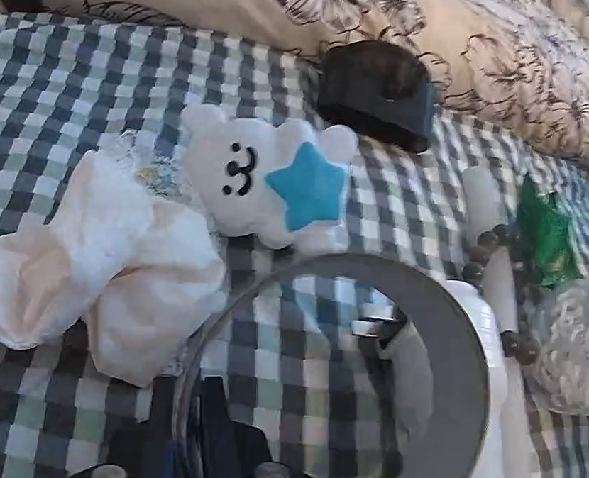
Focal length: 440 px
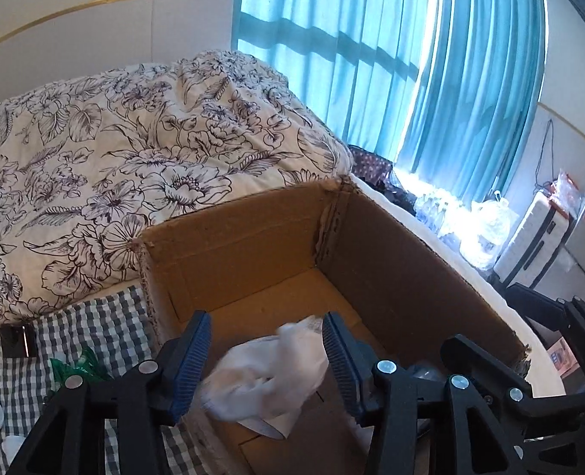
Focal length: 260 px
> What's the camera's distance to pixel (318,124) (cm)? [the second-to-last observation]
24.5 cm from the camera.
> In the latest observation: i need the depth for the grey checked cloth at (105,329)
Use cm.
Maybe 26.0 cm.
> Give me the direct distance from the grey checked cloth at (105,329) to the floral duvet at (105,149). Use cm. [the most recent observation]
They're about 32.9 cm apart.
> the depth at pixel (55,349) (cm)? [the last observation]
The depth is 21.7 cm.
